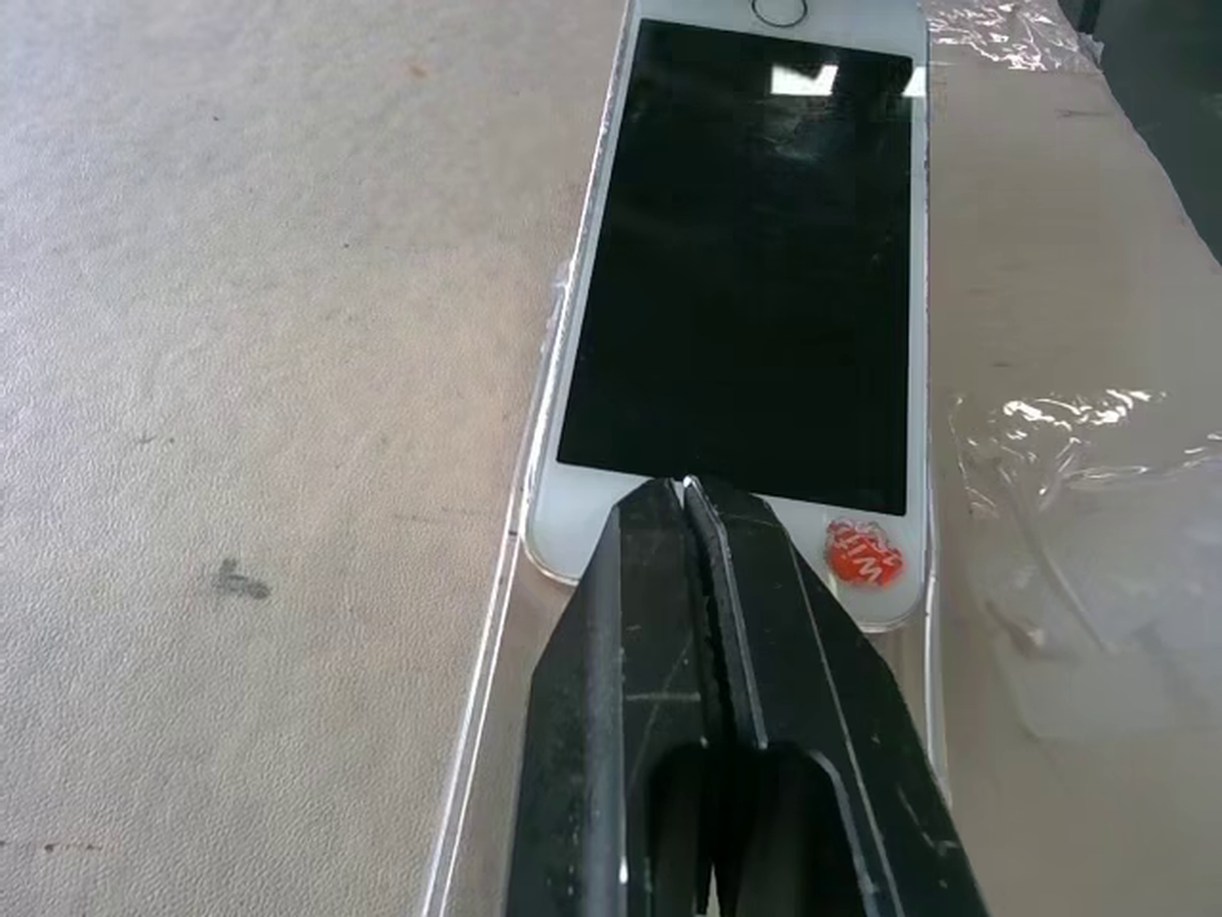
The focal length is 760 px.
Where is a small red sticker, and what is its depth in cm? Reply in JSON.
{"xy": [863, 554], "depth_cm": 10.5}
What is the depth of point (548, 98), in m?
0.164
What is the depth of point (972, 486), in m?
0.124
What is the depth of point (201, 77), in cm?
16.1
